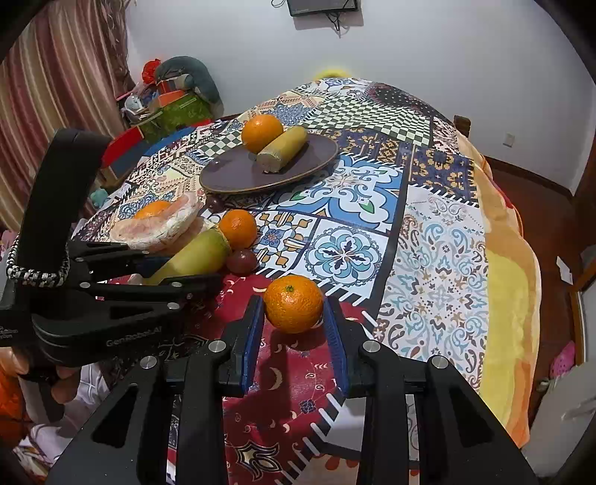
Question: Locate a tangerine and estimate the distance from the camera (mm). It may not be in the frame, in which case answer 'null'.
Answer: (293, 304), 113 mm

